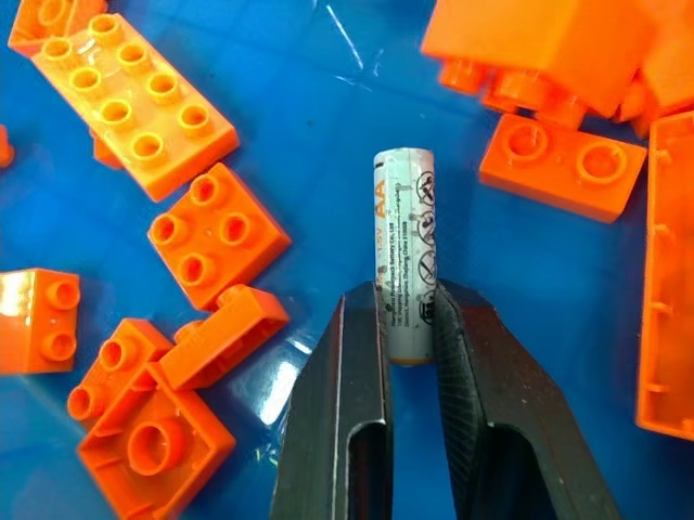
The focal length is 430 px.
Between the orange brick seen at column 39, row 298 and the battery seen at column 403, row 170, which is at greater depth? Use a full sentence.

Of the orange brick seen at column 39, row 298 and the battery seen at column 403, row 170, the more remote from the camera is the orange brick.

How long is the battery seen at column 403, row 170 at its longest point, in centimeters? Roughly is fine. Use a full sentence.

From one end to the other, the battery seen at column 403, row 170 is roughly 5cm.

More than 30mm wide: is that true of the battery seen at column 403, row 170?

nope

